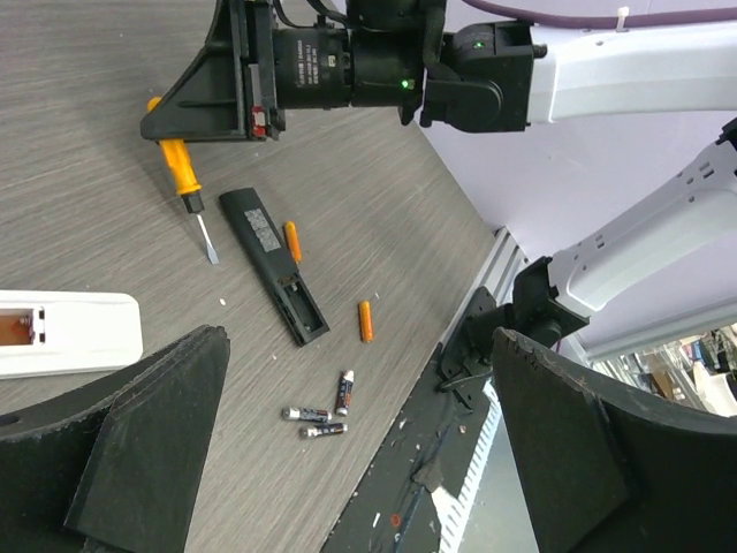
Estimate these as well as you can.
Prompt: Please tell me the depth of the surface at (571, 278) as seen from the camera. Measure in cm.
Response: Approx. 46.6 cm.

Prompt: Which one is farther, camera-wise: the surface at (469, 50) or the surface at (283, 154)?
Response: The surface at (283, 154).

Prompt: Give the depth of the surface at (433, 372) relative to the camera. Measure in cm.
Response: Approx. 51.3 cm.

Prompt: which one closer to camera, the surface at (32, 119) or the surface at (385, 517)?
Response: The surface at (32, 119).

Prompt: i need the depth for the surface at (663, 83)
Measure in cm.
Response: Approx. 30.3 cm.

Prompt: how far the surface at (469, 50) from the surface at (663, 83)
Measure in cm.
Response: Approx. 13.4 cm.

